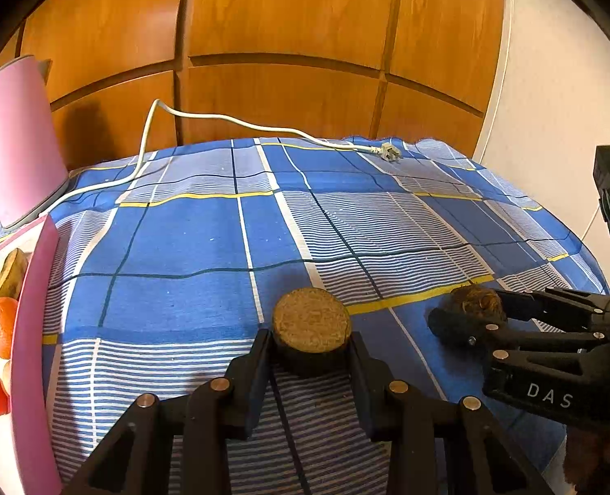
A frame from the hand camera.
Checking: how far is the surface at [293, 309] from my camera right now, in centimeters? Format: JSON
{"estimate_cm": 11}

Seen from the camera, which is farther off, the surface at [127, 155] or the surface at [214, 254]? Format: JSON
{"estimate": "surface at [127, 155]"}

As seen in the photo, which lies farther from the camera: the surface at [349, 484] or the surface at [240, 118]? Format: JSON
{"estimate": "surface at [240, 118]"}

